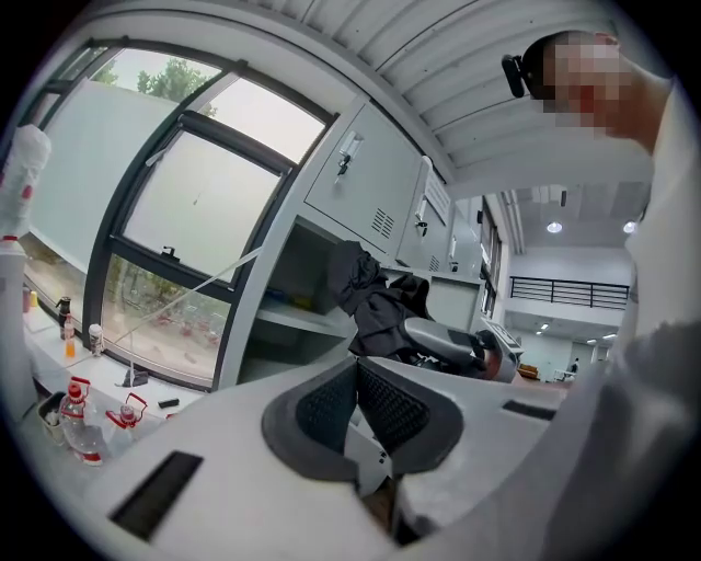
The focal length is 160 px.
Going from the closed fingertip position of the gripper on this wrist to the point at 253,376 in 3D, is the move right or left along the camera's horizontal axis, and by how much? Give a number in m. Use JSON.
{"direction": "left", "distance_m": 0.287}

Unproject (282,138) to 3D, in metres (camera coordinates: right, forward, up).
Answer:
(-0.480, 0.873, 0.949)

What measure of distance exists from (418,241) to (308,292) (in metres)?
0.52

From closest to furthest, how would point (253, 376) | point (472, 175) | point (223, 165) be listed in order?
1. point (253, 376)
2. point (223, 165)
3. point (472, 175)

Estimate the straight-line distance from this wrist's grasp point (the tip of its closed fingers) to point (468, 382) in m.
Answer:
0.07

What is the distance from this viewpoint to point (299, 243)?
711 millimetres

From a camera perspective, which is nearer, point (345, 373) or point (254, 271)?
point (345, 373)

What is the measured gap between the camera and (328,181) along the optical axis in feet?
1.11

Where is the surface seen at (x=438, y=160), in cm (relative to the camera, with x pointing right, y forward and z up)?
(80.9, 126.4, 111.4)

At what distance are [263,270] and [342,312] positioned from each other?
1.024 feet

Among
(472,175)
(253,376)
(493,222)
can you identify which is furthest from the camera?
(493,222)

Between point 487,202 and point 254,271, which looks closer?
point 254,271

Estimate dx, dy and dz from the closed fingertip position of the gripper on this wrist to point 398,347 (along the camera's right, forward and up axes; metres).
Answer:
(0.036, 0.041, -0.014)

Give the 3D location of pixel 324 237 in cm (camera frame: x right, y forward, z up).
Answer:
(-6.5, 37.0, 9.5)

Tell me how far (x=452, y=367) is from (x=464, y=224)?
867 millimetres

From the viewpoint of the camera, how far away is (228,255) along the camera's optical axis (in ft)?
2.60

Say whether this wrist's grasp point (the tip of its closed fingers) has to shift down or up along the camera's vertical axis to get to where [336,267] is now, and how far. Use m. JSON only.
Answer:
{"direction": "up", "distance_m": 0.069}

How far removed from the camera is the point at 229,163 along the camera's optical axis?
71.8 cm

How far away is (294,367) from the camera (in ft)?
1.78

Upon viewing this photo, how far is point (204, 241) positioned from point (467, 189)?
2.19 m

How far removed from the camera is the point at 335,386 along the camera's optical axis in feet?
0.26

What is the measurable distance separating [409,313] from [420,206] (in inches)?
18.12

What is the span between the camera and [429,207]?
0.54 meters

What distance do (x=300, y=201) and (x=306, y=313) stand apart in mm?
344

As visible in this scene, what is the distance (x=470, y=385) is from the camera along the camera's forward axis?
5.8 cm

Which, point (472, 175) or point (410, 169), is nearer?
point (410, 169)

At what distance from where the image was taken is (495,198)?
127.36 inches
